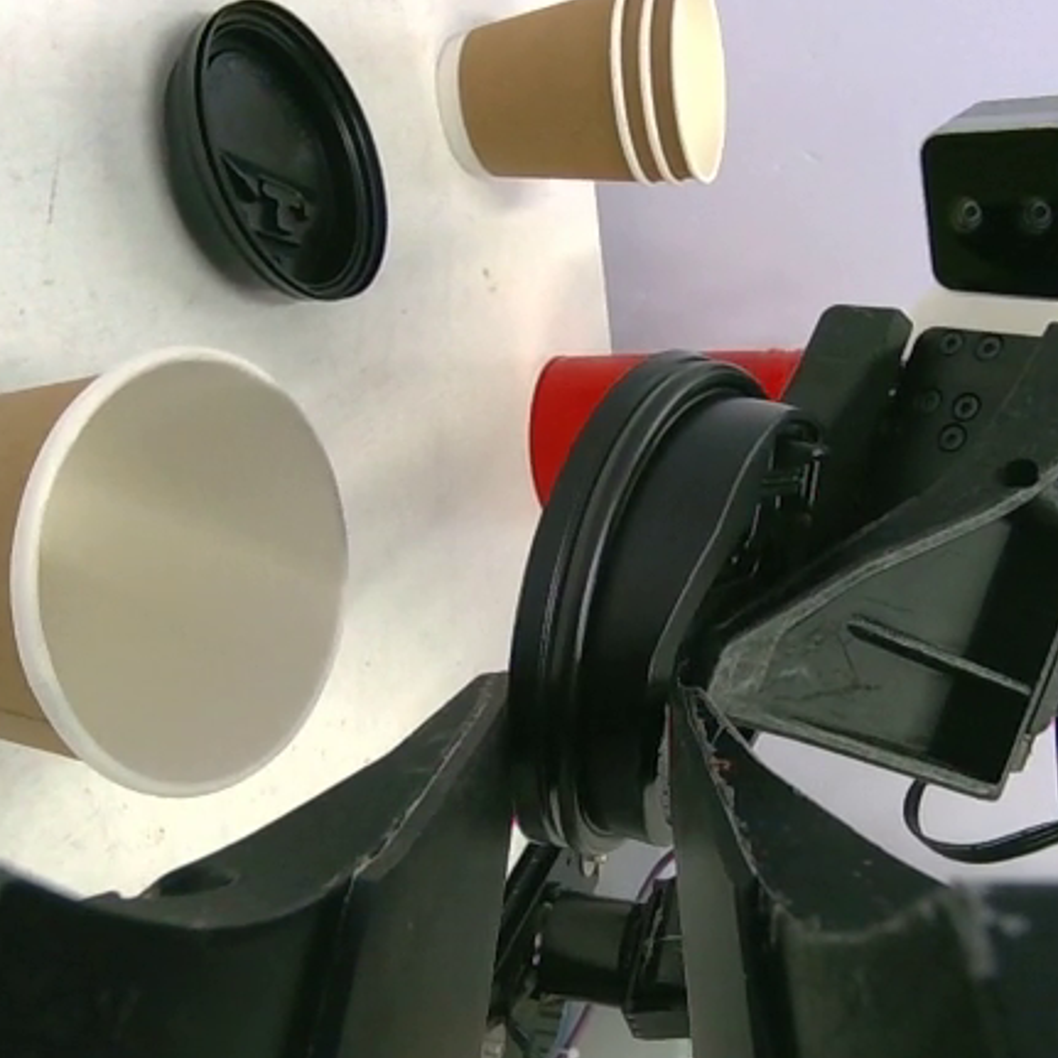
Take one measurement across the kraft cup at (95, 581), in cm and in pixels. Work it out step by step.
Real span ≈ 6.6 cm
Edges: (95, 379), (95, 767)
Span in the image = 767 - 379 = 388 px
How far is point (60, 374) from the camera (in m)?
0.257
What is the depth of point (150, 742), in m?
0.196
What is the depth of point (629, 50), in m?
0.400
